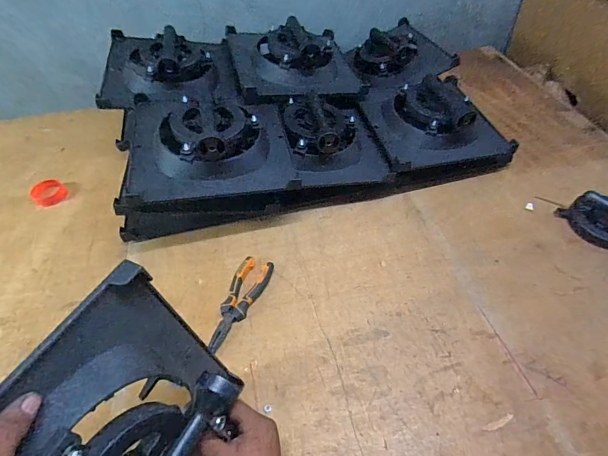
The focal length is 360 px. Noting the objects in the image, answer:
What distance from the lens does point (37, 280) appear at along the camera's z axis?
2.346ft

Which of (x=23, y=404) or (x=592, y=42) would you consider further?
(x=592, y=42)

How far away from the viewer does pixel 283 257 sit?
2.349ft

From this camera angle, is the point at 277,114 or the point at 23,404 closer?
the point at 23,404

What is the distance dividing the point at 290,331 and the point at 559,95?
1.101 m

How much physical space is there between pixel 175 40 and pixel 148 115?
274 mm

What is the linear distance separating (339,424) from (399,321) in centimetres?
19.1

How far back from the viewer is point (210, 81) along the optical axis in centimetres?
88.0

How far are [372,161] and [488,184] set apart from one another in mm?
291

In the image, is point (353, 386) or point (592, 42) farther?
point (592, 42)

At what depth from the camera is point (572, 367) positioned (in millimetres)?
547

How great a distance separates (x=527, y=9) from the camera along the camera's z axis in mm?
1095

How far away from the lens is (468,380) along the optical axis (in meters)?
0.549

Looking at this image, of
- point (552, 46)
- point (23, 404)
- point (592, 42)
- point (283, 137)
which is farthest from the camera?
point (552, 46)

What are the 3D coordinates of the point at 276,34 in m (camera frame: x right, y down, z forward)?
(-0.063, -0.462, 0.861)

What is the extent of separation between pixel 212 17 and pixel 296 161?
1.863ft

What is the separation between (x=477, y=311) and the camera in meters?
0.618

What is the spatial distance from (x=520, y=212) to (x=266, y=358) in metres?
0.612

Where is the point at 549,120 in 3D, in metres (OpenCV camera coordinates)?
(0.685, -0.298, 0.955)

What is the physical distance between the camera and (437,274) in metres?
0.666

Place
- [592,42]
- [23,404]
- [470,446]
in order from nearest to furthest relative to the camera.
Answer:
[23,404], [470,446], [592,42]

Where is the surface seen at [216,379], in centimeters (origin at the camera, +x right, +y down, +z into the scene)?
(-9.4, 16.5, 39.7)

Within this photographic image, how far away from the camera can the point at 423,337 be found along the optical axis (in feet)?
1.949
